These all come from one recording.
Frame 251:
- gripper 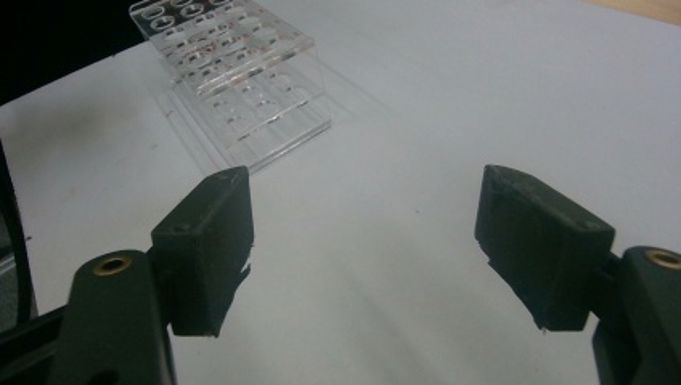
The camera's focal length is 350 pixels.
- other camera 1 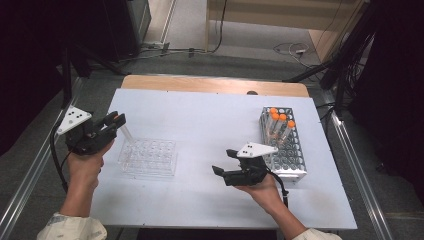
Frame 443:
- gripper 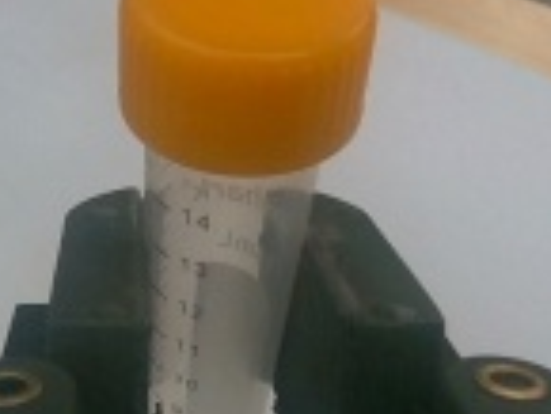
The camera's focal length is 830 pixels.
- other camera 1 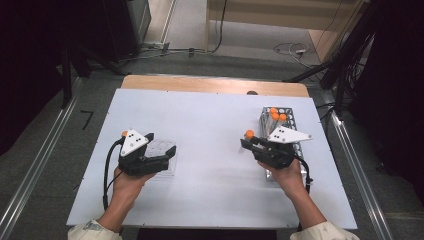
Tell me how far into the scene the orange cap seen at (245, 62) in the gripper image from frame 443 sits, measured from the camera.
0.061 meters
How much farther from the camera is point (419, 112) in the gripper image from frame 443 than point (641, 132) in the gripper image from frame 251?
0.162 meters
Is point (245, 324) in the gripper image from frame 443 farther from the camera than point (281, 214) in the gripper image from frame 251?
no
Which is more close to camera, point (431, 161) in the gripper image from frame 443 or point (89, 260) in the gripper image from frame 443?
point (89, 260) in the gripper image from frame 443
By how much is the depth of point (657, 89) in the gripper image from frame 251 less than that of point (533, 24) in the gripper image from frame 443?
0.247 meters
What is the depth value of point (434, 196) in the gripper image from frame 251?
0.217 meters
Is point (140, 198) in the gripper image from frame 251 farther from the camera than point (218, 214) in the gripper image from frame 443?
yes
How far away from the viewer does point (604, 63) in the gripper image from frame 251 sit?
0.270 meters
